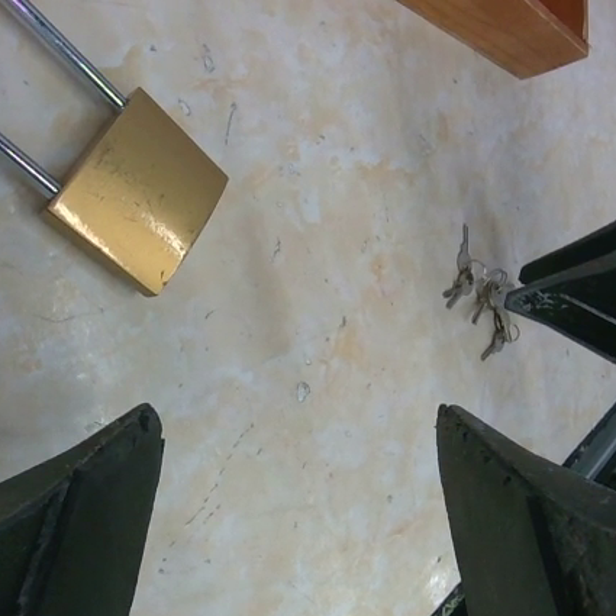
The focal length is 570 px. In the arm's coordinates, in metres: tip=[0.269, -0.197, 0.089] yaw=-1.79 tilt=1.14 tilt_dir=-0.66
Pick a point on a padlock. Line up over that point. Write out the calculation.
Padlock: at (141, 194)
Going straight down, the gripper lands at: (156, 416)
Error right in the image: about -0.019 m
Error up in the image: about 0.073 m
Image right, in the arm's axes = (cos(yaw), sin(yaw)) = (cos(-1.79), sin(-1.79)) = (-0.217, -0.976)
Image up, in the arm's axes = (-sin(yaw), cos(yaw)) = (0.976, -0.217)
Move = error right * image right + error up * image up = -0.019 * (-0.217, -0.976) + 0.073 * (0.976, -0.217) = (0.075, 0.003) m
Target = tip + move = (0.269, -0.197) + (0.075, 0.003) = (0.344, -0.194) m
Length of the move = sqrt(0.075^2 + 0.003^2) = 0.075 m
Lined up before moving (within 0.02 m)? 0.075 >= 0.02, so no
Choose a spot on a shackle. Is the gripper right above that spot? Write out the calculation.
Shackle: at (77, 65)
Going straight down, the gripper lands at: (156, 416)
Error right in the image: about -0.039 m
Error up in the image: about 0.115 m
Image right, in the arm's axes = (cos(yaw), sin(yaw)) = (cos(-1.79), sin(-1.79)) = (-0.217, -0.976)
Image up, in the arm's axes = (-sin(yaw), cos(yaw)) = (0.976, -0.217)
Move = error right * image right + error up * image up = -0.039 * (-0.217, -0.976) + 0.115 * (0.976, -0.217) = (0.121, 0.013) m
Target = tip + move = (0.269, -0.197) + (0.121, 0.013) = (0.390, -0.184) m
Length of the move = sqrt(0.121^2 + 0.013^2) = 0.122 m
Lined up (within 0.02 m)? 0.122 >= 0.02, so no
